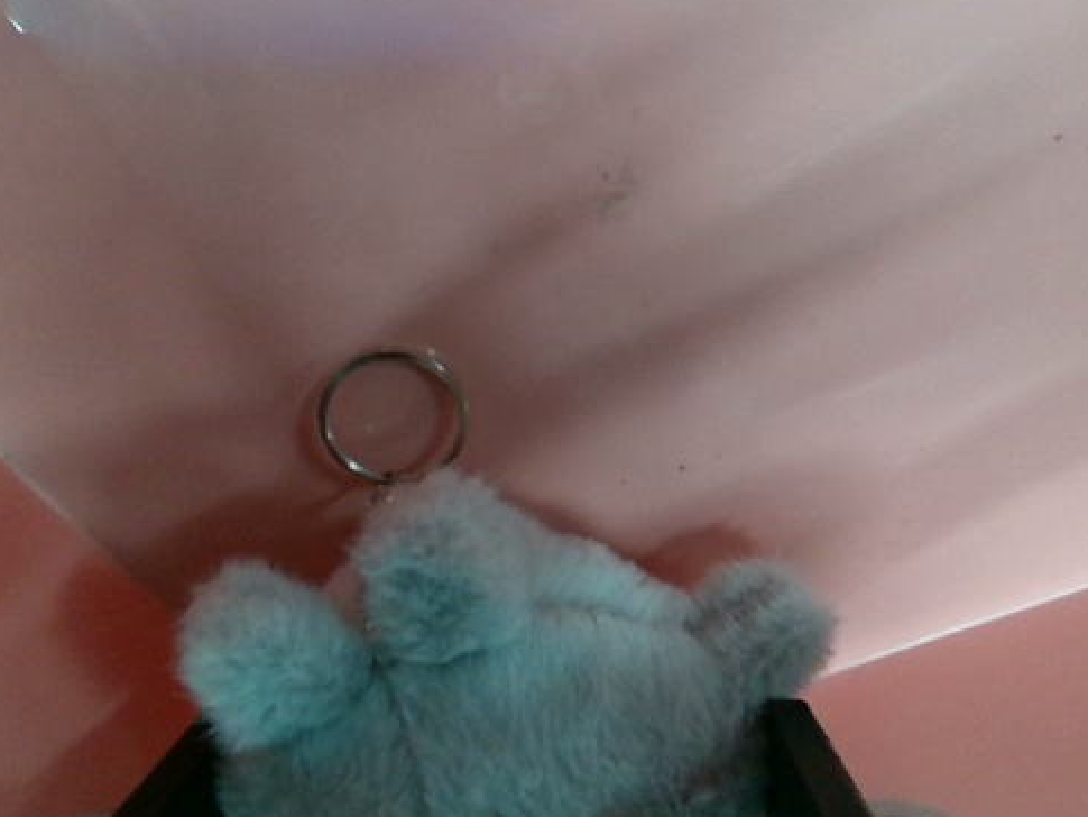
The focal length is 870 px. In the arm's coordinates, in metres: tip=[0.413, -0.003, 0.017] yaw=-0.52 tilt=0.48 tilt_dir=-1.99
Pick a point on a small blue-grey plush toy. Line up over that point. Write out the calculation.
Small blue-grey plush toy: at (519, 755)
Where the gripper would land: (507, 616)
Gap right in the picture ≈ 0.003 m
Gap up in the picture ≈ 0.019 m (as if seen from straight overhead; perspective puts the point's pixel below the landing spot)
Picture right, in the arm's axes = (cos(yaw), sin(yaw)) = (cos(-0.52), sin(-0.52)) = (0.868, -0.497)
Picture up, in the arm's axes = (-sin(yaw), cos(yaw)) = (0.497, 0.868)
Move = gap right × picture right + gap up × picture up = 0.003 × (0.868, -0.497) + 0.019 × (0.497, 0.868) = (0.012, 0.015) m
New position = tip + move = (0.413, -0.003) + (0.012, 0.015) = (0.425, 0.012) m
Length of the move = √(0.012² + 0.015²) = 0.019 m
Lined up before moving (within 0.02 m)? 0.019 < 0.02, so yes
